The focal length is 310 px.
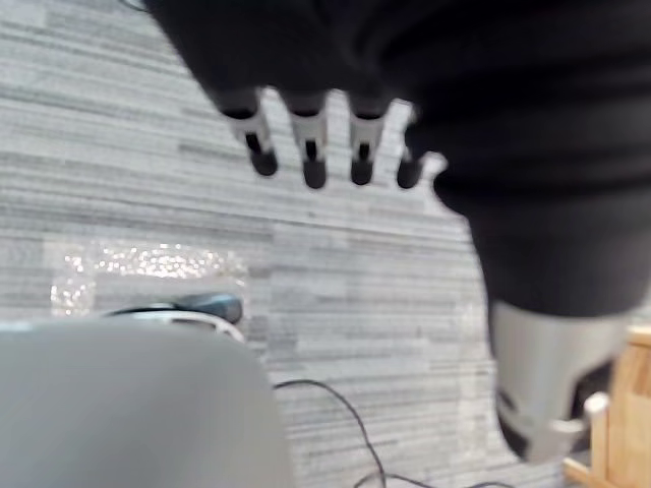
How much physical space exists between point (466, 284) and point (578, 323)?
0.76 metres

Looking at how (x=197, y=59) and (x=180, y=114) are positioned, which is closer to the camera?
(x=197, y=59)

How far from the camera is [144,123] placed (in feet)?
1.83

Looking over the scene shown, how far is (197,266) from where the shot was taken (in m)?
0.57

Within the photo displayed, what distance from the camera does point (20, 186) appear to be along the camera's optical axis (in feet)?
1.64

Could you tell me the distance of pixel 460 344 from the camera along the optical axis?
0.73 m

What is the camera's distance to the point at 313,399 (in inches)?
23.89

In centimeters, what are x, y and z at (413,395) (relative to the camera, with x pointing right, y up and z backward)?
(17.4, -32.3, -68.2)

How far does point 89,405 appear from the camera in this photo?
0.10m

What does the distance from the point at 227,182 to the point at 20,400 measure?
21.37 inches

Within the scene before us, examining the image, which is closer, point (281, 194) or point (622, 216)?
point (622, 216)

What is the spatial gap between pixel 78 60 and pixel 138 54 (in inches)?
3.86

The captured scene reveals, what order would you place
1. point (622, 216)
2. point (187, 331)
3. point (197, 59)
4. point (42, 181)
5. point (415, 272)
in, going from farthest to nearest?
point (415, 272) > point (42, 181) > point (187, 331) > point (197, 59) > point (622, 216)

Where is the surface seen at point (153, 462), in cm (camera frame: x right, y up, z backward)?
(-6.5, -7.6, -11.0)

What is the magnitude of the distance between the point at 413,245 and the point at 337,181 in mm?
229

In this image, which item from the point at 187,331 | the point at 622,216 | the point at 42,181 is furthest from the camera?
the point at 42,181

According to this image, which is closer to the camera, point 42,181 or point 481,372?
point 42,181

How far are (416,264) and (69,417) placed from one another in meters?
0.67

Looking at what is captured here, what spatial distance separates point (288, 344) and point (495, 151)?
0.60 metres

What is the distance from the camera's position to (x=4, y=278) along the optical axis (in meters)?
0.48

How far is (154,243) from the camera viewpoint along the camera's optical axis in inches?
21.61

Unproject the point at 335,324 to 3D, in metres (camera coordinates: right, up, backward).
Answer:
(0.000, -0.154, -0.637)

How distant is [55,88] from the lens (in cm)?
52.4
